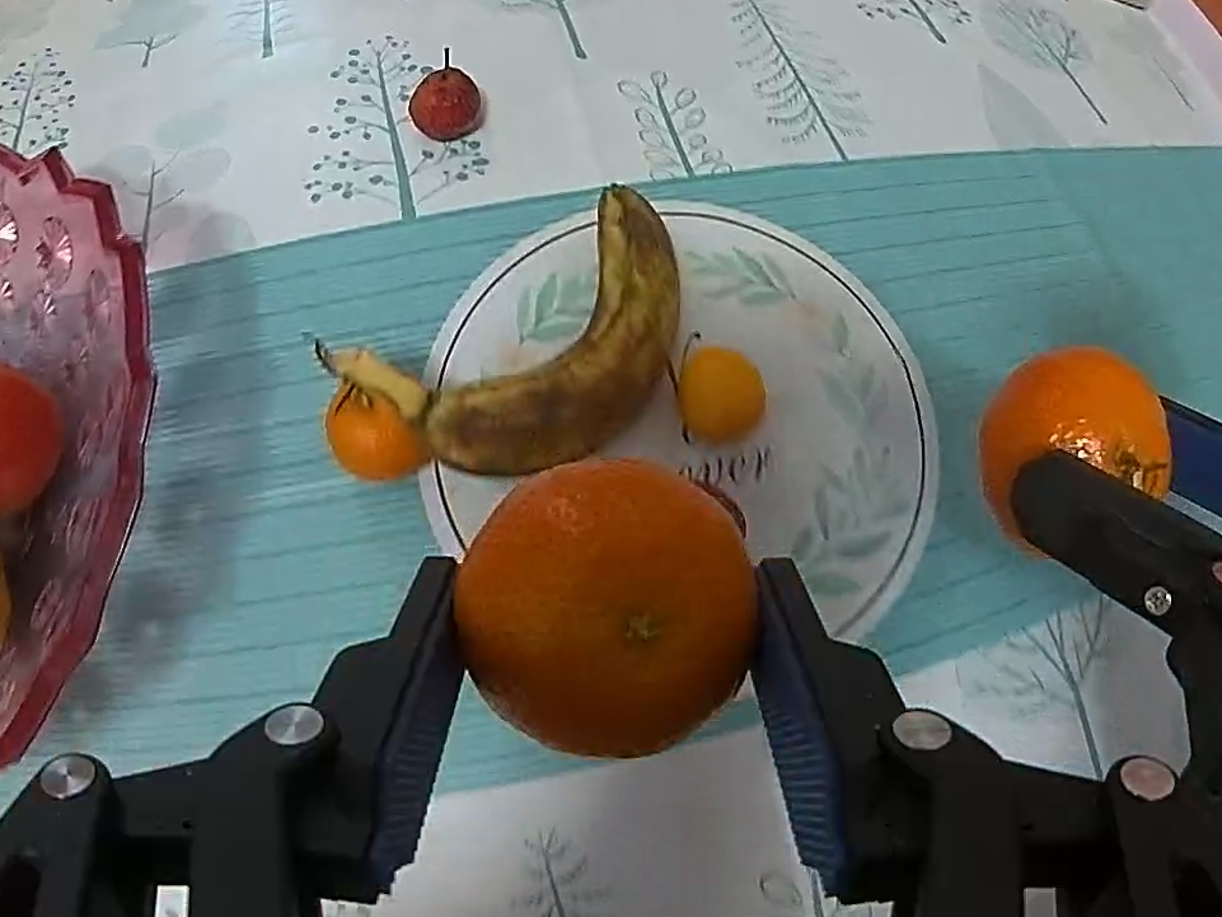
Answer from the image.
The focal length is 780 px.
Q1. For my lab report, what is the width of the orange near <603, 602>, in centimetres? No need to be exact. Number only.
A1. 4

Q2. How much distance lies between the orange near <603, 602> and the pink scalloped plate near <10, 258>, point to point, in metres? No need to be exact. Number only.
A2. 0.32

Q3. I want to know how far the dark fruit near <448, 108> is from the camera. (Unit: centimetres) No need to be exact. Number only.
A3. 33

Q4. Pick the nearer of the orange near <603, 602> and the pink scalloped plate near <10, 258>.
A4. orange

